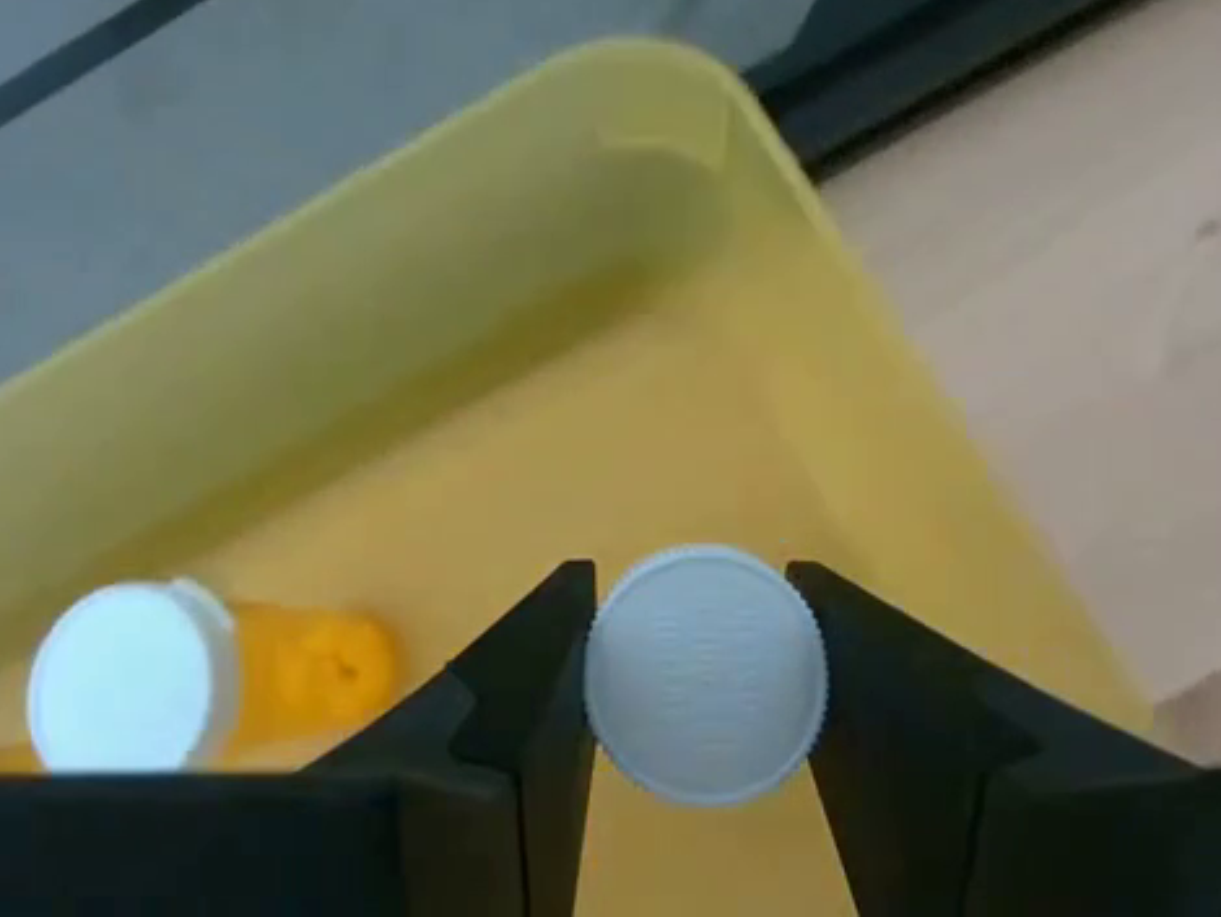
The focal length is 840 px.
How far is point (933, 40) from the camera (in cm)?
15.1
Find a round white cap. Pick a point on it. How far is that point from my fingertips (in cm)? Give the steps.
Where the fingertips would meet: at (697, 604), depth ≈ 11.0 cm
Round white cap: at (707, 655), depth ≈ 8.8 cm
Forward = object depth - fingertip depth = 8.8 - 11.0 = -2.2 cm
Right of the fingertips ≈ -0.1 cm
Down from the fingertips ≈ 0.2 cm
Distance = sqrt(forward^2 + right^2 + down^2) = sqrt((-2.2)^2 + (-0.1)^2 + 0.2^2) = 2.2 cm
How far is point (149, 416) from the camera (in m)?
0.12
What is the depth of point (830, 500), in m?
0.15
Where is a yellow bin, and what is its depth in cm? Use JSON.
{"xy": [541, 359], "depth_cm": 16.4}
